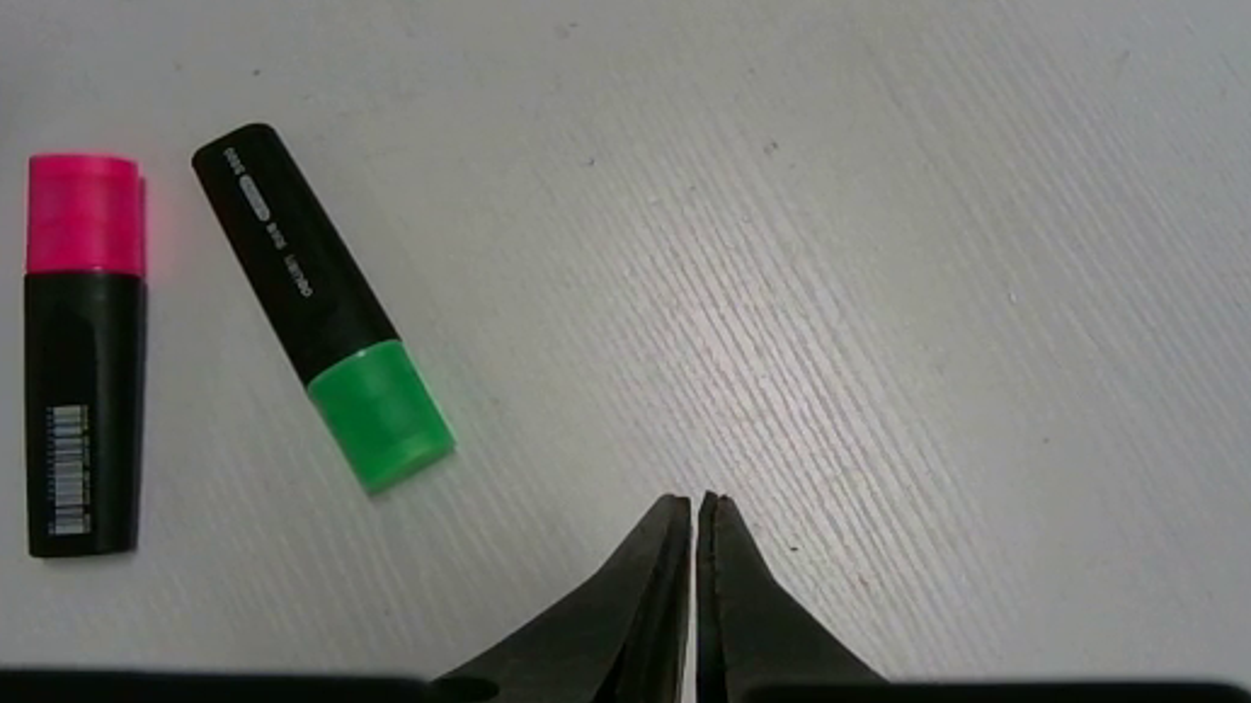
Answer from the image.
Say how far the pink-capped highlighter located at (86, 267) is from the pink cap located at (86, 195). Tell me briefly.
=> 0.8 inches
